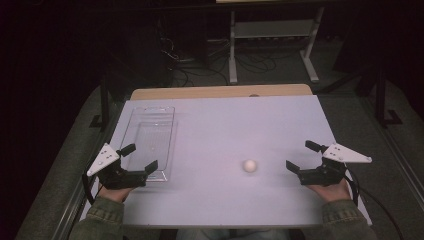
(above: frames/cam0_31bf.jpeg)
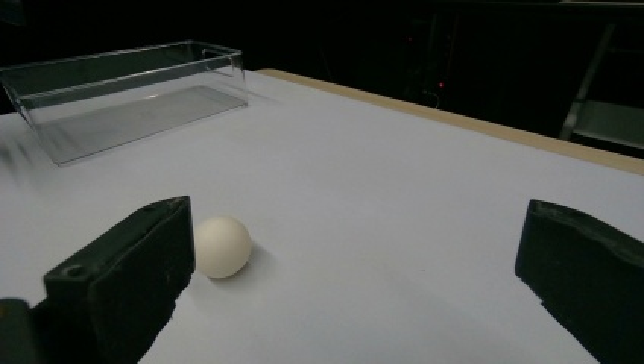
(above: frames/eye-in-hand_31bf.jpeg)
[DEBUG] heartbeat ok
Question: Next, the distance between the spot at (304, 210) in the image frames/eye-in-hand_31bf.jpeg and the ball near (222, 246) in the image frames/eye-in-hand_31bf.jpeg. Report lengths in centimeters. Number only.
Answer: 9.4

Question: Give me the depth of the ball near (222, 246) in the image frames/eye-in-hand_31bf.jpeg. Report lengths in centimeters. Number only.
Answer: 20.0

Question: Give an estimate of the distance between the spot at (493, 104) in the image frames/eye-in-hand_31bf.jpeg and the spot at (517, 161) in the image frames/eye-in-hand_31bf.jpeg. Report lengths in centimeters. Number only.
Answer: 111.4

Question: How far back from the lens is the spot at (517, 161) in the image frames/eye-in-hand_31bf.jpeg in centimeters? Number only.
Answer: 34.2

